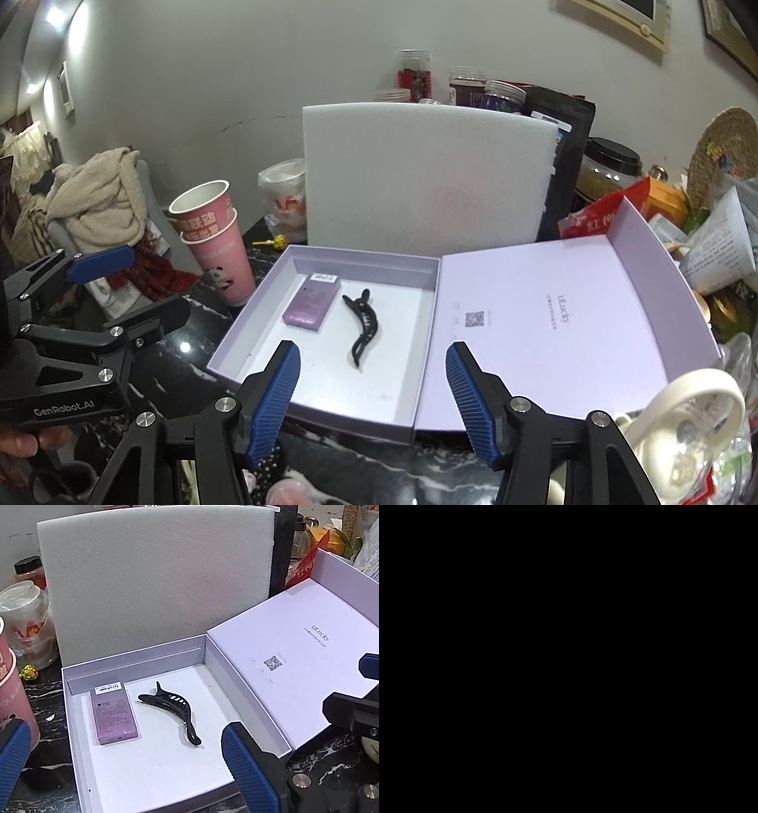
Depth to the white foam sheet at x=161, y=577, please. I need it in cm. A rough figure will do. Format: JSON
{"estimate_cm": 37}
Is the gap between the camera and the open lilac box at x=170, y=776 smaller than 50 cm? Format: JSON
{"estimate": true}
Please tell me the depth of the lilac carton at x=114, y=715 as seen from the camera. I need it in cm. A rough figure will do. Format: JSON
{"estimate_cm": 34}
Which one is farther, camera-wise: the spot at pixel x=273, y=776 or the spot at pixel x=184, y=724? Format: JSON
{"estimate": "spot at pixel x=184, y=724"}
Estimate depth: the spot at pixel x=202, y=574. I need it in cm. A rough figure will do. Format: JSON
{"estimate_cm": 38}
